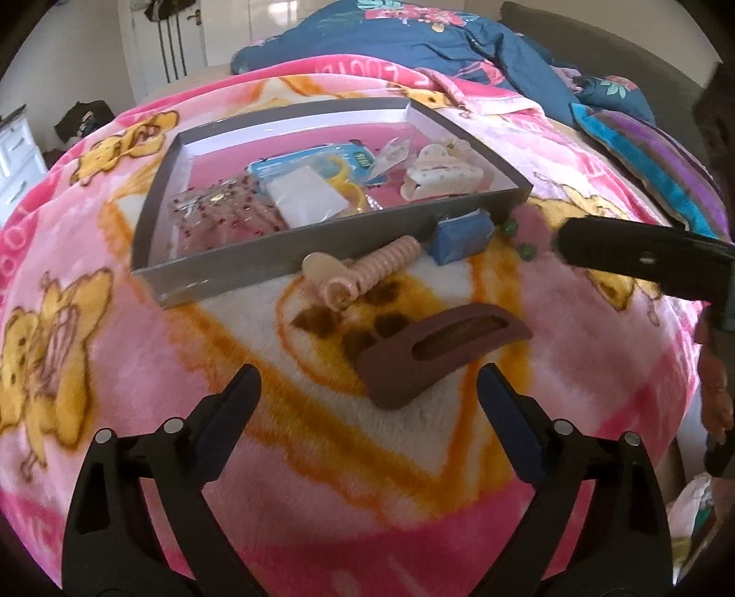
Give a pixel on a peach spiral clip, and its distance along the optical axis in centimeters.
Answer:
(362,271), 15.9 centimeters

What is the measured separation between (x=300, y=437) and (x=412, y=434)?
5.1 cm

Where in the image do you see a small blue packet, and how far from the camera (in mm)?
[459,236], 169 mm

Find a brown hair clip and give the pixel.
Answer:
(440, 348)

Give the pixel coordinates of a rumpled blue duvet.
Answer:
(413, 41)

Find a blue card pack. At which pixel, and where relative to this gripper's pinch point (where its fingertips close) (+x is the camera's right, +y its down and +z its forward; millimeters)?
(317, 160), offset (-43, -149, 94)

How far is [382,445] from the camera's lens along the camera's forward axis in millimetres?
114

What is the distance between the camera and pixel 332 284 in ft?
0.50

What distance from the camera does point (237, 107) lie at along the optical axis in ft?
1.23

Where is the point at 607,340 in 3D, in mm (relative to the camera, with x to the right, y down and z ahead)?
(173, 35, 147)

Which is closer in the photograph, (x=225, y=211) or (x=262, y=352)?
(x=262, y=352)

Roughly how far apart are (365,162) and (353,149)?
0.03 metres

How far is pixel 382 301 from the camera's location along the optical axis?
0.527 ft

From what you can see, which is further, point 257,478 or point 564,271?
point 564,271

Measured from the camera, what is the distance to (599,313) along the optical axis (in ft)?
0.53

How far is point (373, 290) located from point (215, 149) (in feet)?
0.88

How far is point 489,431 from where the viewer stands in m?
0.12

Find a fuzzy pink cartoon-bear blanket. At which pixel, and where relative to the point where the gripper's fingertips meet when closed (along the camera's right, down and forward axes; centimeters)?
[137,413], offset (-12.4, 3.0, -2.6)

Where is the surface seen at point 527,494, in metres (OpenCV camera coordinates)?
(0.079, 0.100, 0.097)

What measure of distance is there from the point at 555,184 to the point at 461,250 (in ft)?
0.71

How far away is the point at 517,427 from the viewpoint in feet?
0.23

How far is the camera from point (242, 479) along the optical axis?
0.318ft
